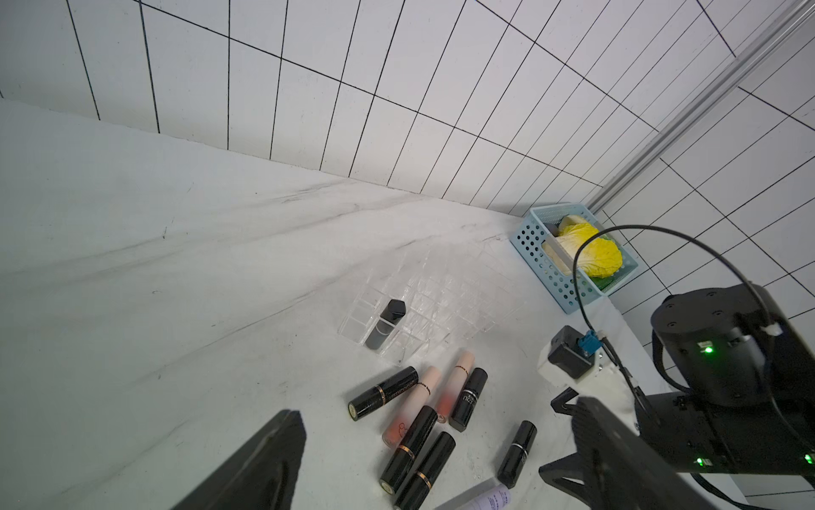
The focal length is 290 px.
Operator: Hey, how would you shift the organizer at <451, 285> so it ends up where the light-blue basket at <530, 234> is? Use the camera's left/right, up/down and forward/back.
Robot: Right by 0.172 metres, up by 0.085 metres and forward by 0.118 metres.
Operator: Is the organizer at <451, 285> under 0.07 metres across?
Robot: No.
